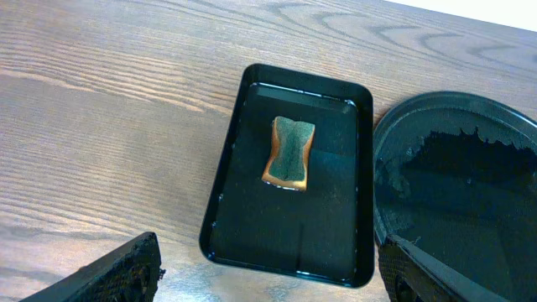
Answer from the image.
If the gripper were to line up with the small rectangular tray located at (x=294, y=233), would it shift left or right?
Right

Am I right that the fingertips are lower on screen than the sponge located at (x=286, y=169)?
Yes

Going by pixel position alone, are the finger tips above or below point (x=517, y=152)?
Below

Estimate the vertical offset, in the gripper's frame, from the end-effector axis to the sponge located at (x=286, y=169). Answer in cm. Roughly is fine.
Down: 9 cm

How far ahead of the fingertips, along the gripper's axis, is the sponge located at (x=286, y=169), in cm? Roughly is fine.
About 22 cm

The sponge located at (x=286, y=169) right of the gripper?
Yes

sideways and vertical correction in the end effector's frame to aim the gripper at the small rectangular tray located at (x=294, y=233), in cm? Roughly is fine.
Right: 3 cm, down: 16 cm

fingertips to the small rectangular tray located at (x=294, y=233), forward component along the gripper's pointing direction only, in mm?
About 179 mm

